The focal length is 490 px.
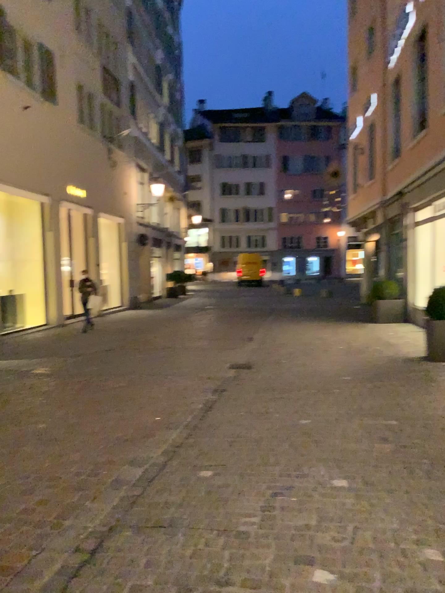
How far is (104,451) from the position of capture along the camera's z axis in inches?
148

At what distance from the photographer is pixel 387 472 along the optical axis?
10.4ft

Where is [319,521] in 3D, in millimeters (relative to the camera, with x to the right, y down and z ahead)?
(521, 1226, 2602)

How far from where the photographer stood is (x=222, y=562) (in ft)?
7.40

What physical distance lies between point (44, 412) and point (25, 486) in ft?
5.39

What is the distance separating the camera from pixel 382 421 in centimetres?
414

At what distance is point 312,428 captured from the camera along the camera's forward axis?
13.5 feet

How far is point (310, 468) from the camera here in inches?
130

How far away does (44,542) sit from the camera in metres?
2.52

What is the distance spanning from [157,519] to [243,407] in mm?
2213

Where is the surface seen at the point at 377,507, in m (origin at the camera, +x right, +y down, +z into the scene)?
(0.86, 1.20, 2.71)

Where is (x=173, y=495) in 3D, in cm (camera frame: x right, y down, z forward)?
(-29, 126, 301)

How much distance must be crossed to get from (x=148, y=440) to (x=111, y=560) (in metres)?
1.68

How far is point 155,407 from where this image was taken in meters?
4.94

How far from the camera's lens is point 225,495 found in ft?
9.74
